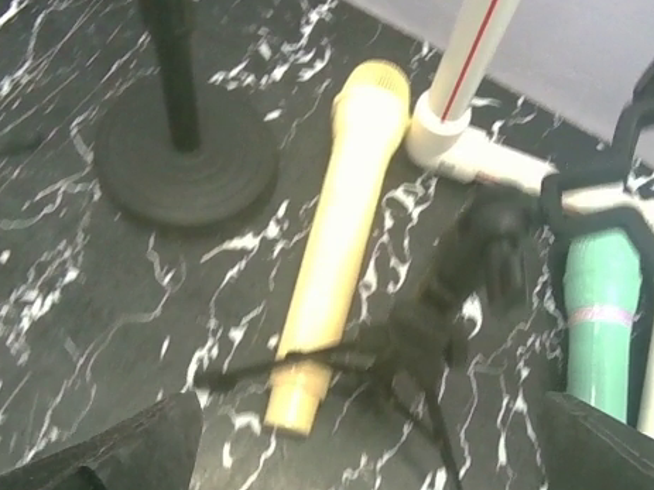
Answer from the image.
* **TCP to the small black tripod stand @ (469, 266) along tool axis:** 5.1 cm
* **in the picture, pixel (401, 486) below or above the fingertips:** Below
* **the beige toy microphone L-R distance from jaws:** Right by 0.3 cm
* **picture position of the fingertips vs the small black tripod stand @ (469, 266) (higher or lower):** Lower
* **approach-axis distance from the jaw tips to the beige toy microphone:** 26.0 cm
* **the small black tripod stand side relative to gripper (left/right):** Right
